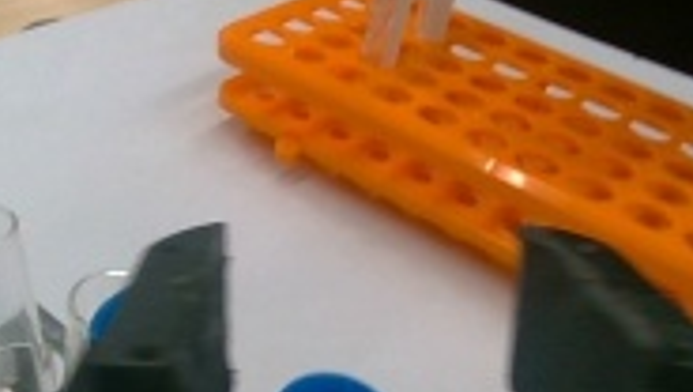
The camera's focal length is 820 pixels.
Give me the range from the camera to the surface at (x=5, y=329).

Looks like 156 millimeters.

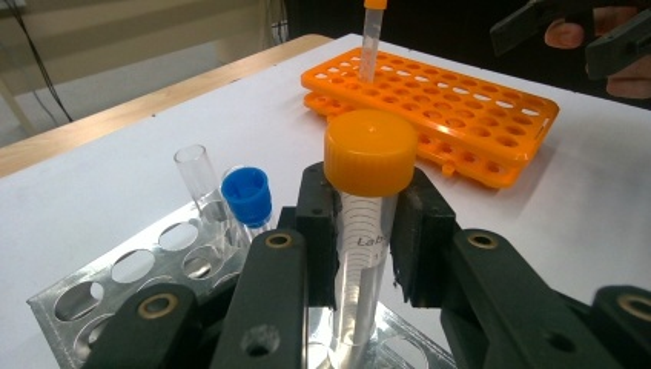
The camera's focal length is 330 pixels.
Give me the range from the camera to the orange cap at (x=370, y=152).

Looks like 78 millimeters.

